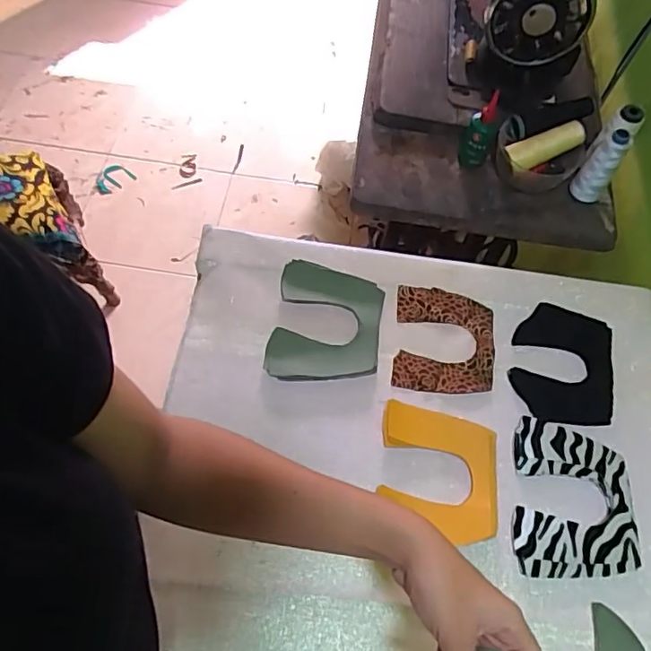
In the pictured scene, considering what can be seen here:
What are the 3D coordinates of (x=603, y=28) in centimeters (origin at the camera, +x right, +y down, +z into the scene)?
(53.7, -57.4, 108.1)

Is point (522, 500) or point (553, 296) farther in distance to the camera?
point (553, 296)

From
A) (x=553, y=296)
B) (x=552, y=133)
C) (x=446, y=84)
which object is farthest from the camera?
(x=446, y=84)

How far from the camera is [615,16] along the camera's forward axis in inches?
42.24

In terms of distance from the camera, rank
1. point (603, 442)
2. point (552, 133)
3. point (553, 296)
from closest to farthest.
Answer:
point (603, 442) → point (553, 296) → point (552, 133)

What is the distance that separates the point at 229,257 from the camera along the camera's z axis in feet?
2.47

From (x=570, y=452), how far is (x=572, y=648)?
0.20 m

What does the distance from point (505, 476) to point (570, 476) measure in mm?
76

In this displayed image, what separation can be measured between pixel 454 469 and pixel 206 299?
364mm

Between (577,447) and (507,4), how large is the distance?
587 millimetres

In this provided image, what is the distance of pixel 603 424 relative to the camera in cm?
66.1

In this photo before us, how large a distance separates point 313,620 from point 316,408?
8.67 inches

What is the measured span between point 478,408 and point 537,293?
0.603 feet

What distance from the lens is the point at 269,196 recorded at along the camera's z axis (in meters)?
1.82

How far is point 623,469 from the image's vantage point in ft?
2.06

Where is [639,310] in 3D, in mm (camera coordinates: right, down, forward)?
(415, -20, 739)

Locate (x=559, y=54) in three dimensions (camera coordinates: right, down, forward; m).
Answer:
(0.344, -0.398, 0.823)

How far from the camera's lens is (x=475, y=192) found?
0.85 metres

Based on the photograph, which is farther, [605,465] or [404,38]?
[404,38]

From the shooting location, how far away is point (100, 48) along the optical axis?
210.7 cm

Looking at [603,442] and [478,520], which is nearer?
[478,520]

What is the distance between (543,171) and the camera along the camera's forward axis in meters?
0.83

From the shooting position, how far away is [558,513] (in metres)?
0.60
